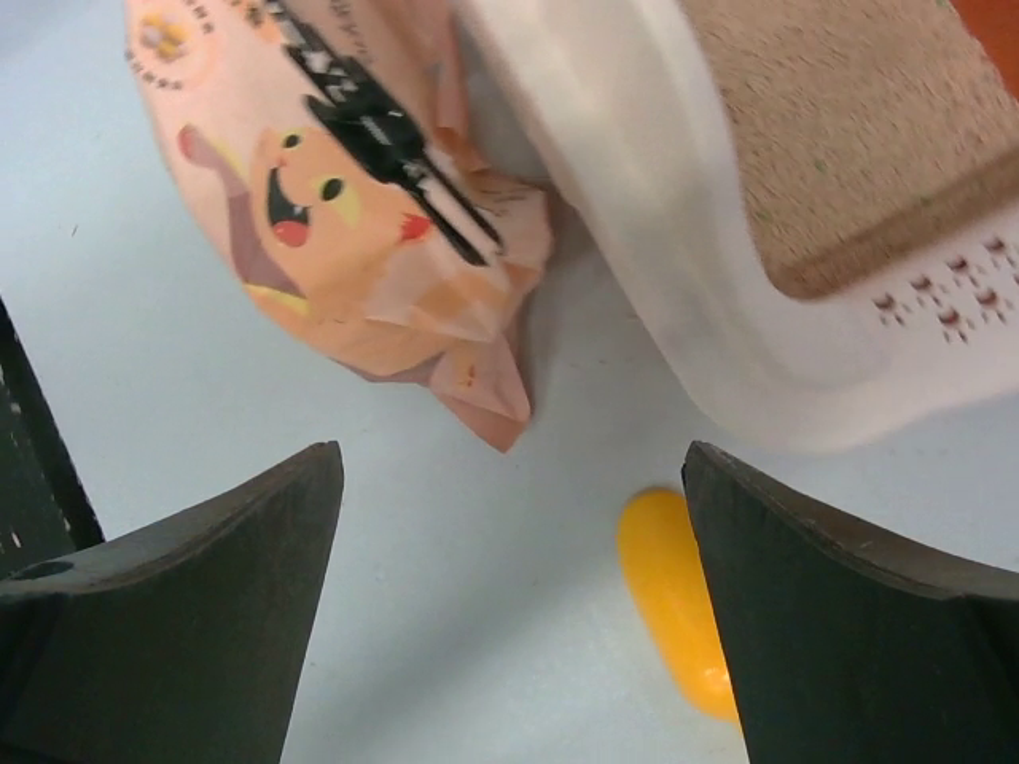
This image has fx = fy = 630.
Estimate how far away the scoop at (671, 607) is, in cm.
30.4
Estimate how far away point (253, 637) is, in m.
0.101
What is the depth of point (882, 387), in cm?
22.2
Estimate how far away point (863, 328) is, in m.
0.226
